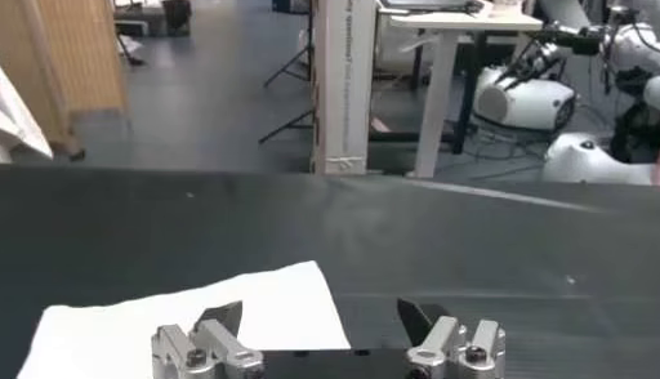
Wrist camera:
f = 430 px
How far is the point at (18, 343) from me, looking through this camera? 21.9 cm
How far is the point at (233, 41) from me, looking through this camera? 435.1 cm
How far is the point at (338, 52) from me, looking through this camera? 101.4 cm
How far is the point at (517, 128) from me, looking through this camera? 253.6 cm
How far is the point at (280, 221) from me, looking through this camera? 32.6 cm
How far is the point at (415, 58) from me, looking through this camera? 310.7 cm
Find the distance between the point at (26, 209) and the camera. 32.3 cm
